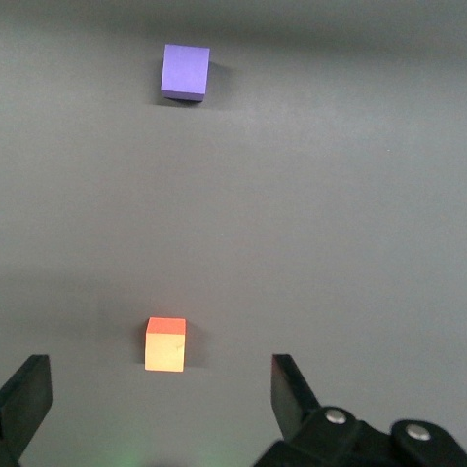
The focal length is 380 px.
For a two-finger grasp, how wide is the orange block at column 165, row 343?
0.062 m
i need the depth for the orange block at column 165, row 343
0.579 m
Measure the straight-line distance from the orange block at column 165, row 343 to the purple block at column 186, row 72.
0.397 m
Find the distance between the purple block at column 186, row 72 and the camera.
0.515 m
